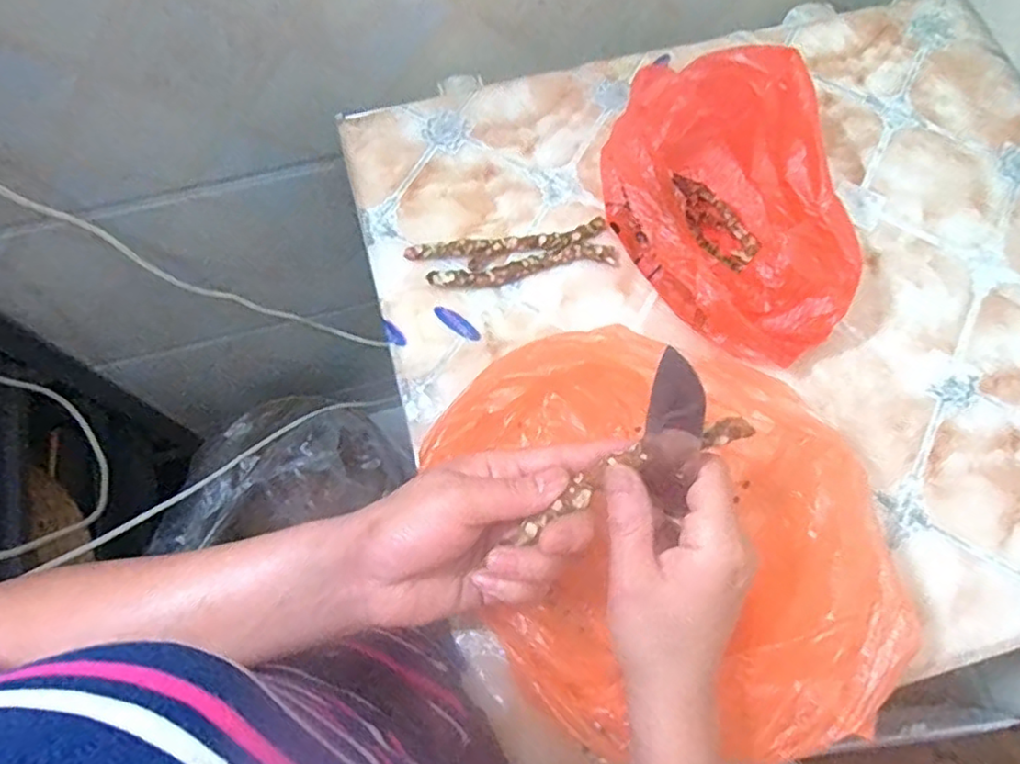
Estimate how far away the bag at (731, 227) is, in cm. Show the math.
Endpoints: (748, 45), (748, 360)
Actual size ≈ 21.3 cm
Apparent size = 360 − 45 = 315 px
Focal length ≈ 650 px
Distance from the camera = focal length × actual size ÷ apparent size = 650 × 21.3 ÷ 315 = 44.0 cm
